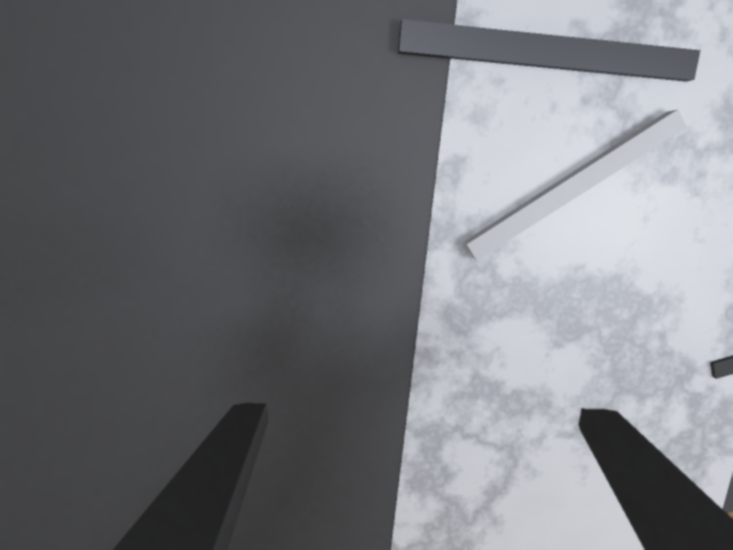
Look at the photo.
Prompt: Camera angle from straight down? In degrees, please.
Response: 13°

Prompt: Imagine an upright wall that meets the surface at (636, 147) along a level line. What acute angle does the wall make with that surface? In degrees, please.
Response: 90°

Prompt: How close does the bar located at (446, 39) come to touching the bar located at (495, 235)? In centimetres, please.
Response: 1.7 cm

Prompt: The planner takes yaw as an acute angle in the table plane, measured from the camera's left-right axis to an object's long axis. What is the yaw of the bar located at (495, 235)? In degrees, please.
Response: 33°

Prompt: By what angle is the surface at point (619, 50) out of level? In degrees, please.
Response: 0°

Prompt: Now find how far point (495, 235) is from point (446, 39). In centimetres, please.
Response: 11.5 cm

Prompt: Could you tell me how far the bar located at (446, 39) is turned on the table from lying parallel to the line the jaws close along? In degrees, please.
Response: 4°

